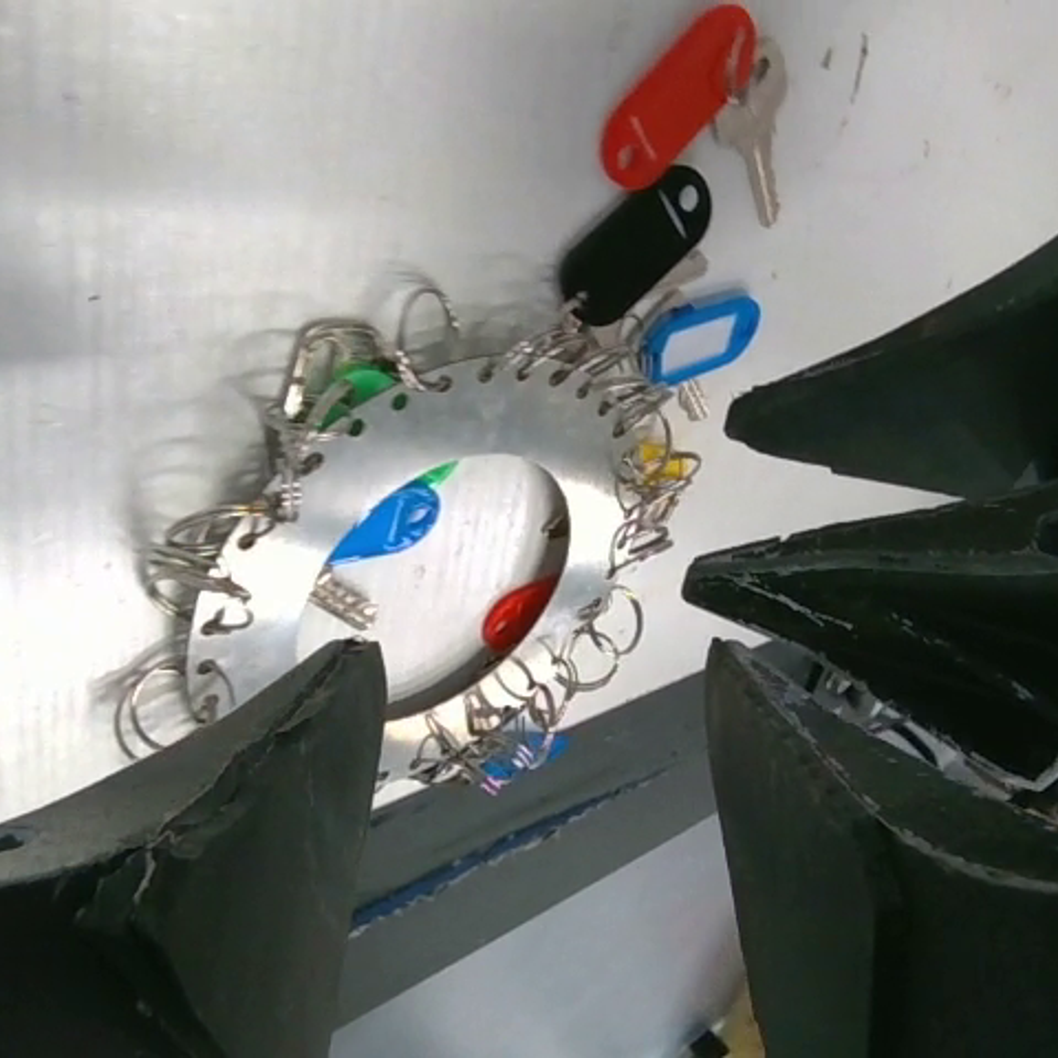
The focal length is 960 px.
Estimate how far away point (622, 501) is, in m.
0.297
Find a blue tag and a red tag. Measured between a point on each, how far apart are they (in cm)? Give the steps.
Blue tag: pixel (404, 516), depth ≈ 24.4 cm
Red tag: pixel (514, 611), depth ≈ 30.1 cm
Difference across the image ≈ 3.8 cm
Depth difference = 30.1 − 24.4 = 5.7 cm
Total distance = √(difference across the image² + depth difference²) = √(3.8² + 5.7²) = 6.9 cm
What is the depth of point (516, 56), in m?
0.202
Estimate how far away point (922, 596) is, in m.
0.179
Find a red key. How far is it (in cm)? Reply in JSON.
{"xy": [671, 104], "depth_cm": 22.6}
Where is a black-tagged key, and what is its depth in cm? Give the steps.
Pixel: (651, 230)
Edges: (609, 215), (665, 274)
Apparent span = √((665 − 609)² + (274 − 215)²) = 81 px
True span ≈ 2.1 cm
Depth = focal length × true span / apparent span = 960 × 2.1 / 81 = 24.9 cm
